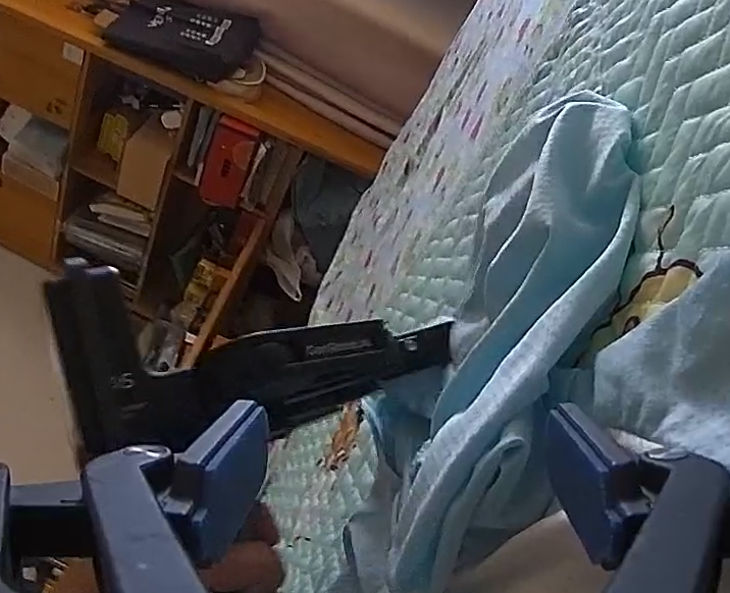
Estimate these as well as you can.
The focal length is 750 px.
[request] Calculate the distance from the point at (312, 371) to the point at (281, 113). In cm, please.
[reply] 199.2
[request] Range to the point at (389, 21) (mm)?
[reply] 2042
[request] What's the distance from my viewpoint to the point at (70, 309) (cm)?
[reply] 28.8
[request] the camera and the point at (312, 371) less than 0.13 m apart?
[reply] No.
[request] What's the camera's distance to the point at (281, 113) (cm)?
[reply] 220.0
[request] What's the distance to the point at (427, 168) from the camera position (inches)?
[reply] 34.4
